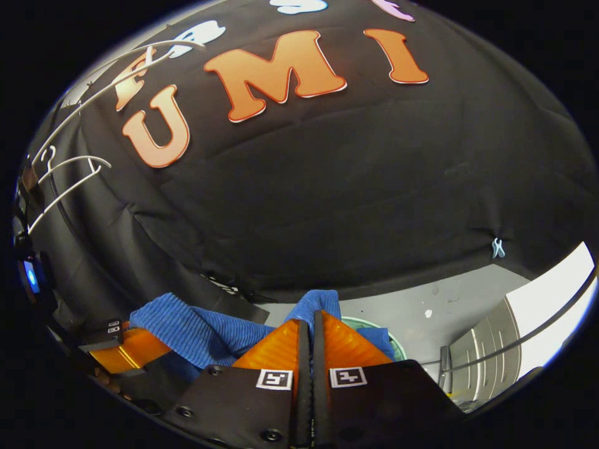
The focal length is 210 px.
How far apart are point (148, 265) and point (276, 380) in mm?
993

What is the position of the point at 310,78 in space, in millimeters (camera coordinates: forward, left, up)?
(453, -27, 502)

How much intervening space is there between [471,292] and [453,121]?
41.67 inches

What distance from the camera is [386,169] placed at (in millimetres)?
629

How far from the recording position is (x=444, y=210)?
711 millimetres

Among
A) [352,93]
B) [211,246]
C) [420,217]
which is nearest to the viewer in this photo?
[352,93]

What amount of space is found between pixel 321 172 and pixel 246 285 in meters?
0.851

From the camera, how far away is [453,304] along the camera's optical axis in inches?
32.26

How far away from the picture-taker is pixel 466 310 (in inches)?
29.20

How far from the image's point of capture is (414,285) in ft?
3.381

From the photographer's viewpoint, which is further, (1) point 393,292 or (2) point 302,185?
(1) point 393,292

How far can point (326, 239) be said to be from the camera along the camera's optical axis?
841 millimetres

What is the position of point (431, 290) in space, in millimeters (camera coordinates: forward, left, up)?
(967, -798, -453)

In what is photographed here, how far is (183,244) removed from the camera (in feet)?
2.902

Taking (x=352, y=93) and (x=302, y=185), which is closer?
(x=352, y=93)

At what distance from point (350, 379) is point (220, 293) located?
1.148 m

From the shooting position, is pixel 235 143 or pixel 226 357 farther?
pixel 235 143

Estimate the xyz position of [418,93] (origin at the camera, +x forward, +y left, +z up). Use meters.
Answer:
(0.438, -0.389, 0.501)

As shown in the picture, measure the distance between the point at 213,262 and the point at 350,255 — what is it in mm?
694

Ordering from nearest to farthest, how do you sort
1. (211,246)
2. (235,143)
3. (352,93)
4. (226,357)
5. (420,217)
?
(226,357), (352,93), (235,143), (420,217), (211,246)

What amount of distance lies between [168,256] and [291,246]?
630 millimetres

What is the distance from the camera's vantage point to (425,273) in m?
0.982

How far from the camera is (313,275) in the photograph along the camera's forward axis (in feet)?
3.299
